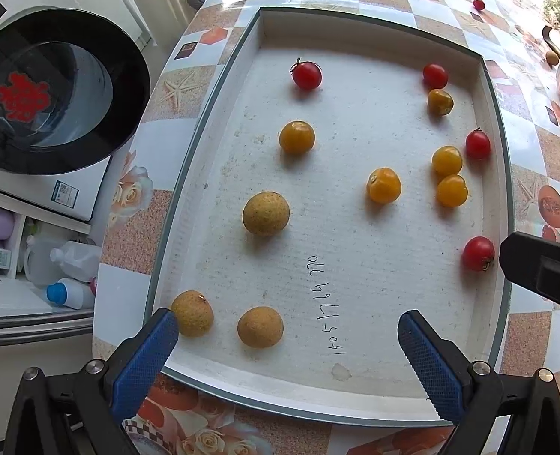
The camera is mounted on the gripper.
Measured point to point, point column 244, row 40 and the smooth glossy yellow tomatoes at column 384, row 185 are 15.7cm apart.
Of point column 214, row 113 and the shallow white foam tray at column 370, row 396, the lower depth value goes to the shallow white foam tray at column 370, row 396.
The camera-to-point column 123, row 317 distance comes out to 16.8cm.
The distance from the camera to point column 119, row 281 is 17.5cm.
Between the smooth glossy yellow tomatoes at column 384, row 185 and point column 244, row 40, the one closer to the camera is the smooth glossy yellow tomatoes at column 384, row 185.
